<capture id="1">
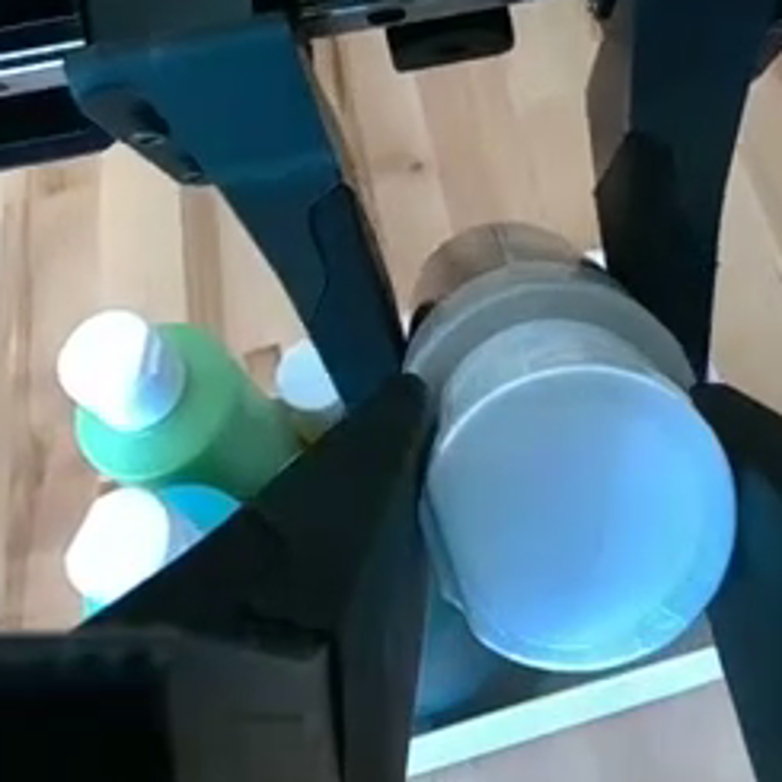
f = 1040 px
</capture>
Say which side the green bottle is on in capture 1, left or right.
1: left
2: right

1: left

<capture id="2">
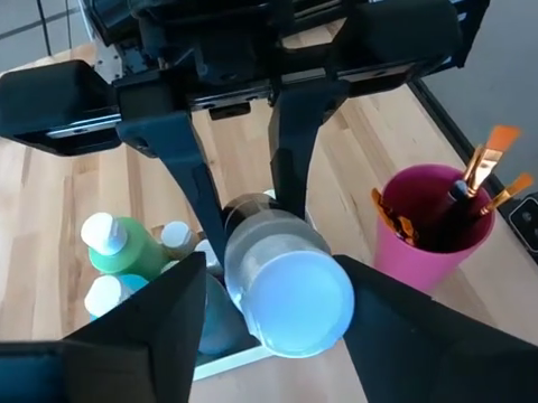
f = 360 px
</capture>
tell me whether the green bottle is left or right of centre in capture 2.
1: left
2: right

1: left

